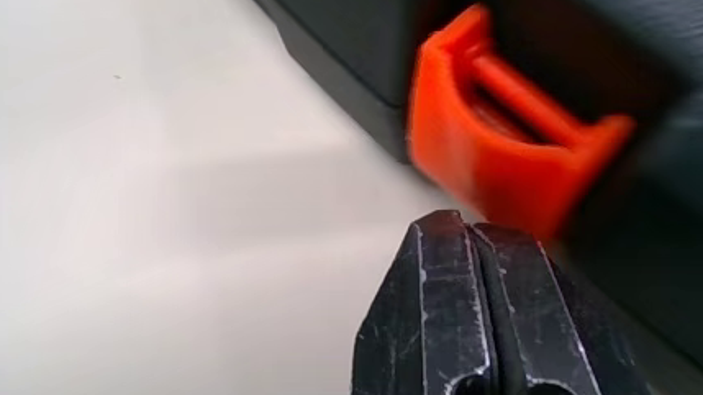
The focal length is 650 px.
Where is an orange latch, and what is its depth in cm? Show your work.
Pixel: (507, 136)
Endpoints: (449, 192), (532, 84)
Apparent size = √((532 − 449)² + (192 − 84)²) = 136 px
Actual size ≈ 2.0 cm
Distance = focal length × actual size ÷ apparent size = 650 × 2.0 ÷ 136 = 9.6 cm
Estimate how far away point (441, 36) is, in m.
0.095
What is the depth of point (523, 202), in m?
0.089
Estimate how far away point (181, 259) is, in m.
0.132
